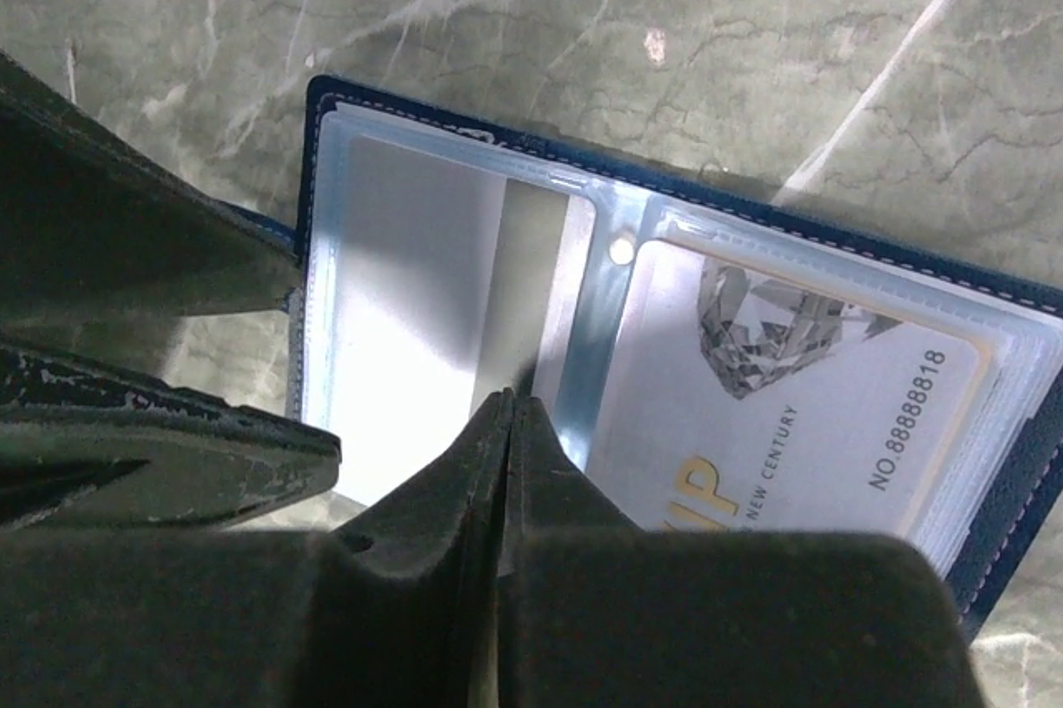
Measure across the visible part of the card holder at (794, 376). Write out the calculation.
Actual size ≈ 15.1 cm
Edge pixels: (309, 279), (1058, 491)
Apparent size = √((1058 − 309)² + (491 − 279)²) = 778 px
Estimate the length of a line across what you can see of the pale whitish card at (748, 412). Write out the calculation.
Actual size ≈ 5.7 cm
Edge pixels: (610, 371), (941, 471)
Apparent size = √((941 − 610)² + (471 − 371)²) = 346 px
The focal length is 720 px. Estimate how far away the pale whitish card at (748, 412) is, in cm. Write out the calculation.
Depth = focal length × actual size ÷ apparent size = 720 × 5.7 ÷ 346 = 11.9 cm
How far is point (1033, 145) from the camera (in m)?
0.106
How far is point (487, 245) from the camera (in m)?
0.145
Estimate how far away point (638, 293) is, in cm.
13.2
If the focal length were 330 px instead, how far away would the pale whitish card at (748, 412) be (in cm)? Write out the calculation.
Depth = focal length × actual size ÷ apparent size = 330 × 5.7 ÷ 346 = 5.4 cm
